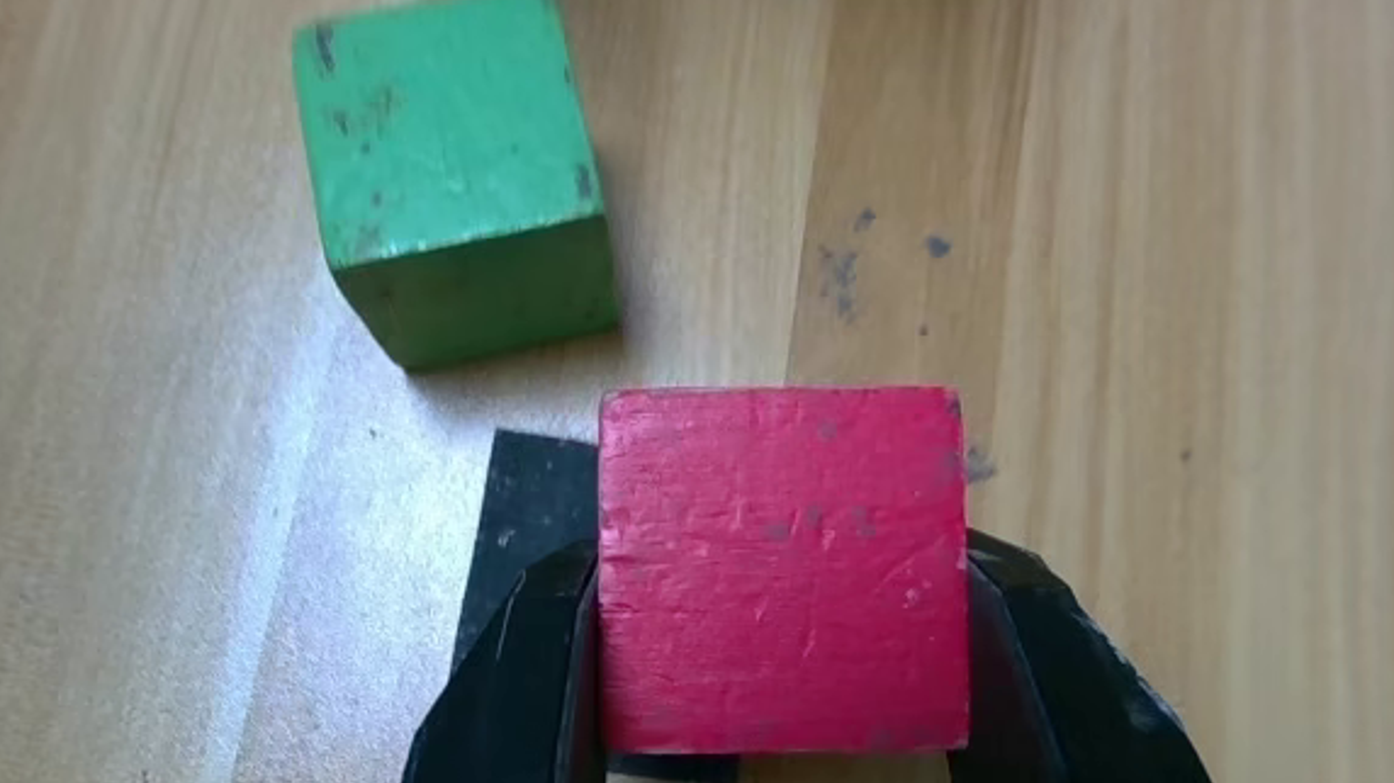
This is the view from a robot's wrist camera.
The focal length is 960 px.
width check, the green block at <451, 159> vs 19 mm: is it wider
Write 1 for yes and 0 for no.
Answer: 1
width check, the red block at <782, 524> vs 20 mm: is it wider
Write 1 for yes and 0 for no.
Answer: 1
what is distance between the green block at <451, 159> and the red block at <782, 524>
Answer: 7.2 cm
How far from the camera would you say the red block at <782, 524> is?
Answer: 10.5 cm
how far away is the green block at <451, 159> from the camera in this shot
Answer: 13.3 cm
